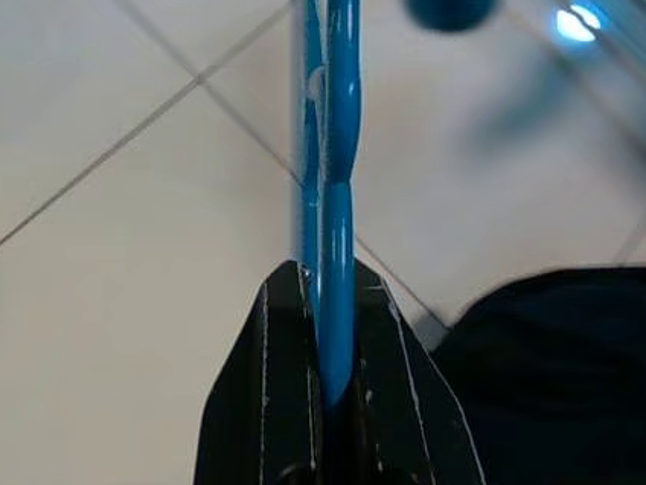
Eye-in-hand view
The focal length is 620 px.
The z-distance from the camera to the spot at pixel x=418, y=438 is 0.069 m.
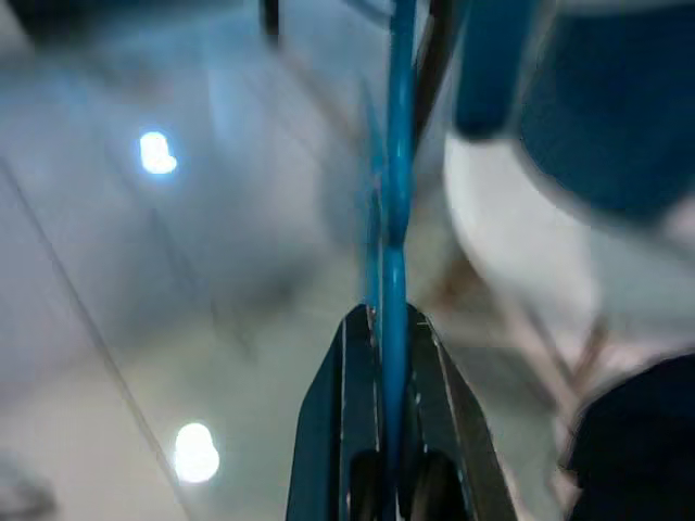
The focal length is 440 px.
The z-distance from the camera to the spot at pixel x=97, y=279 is 0.801 m.
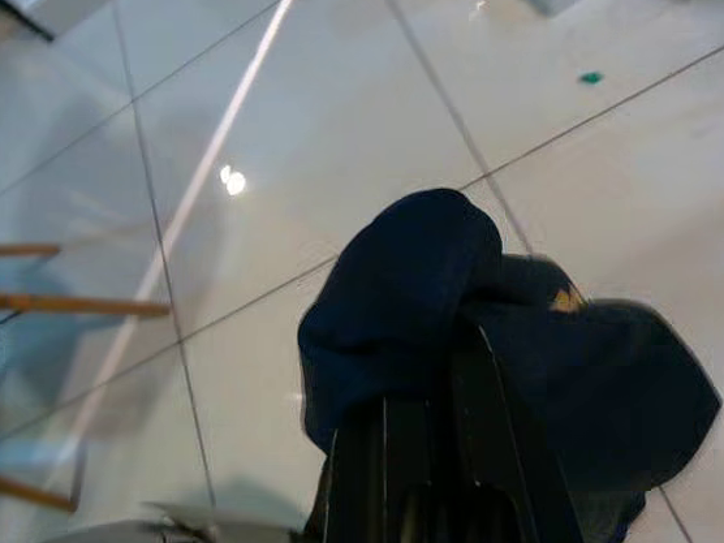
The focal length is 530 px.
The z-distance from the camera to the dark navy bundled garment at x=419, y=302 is 0.094 m.
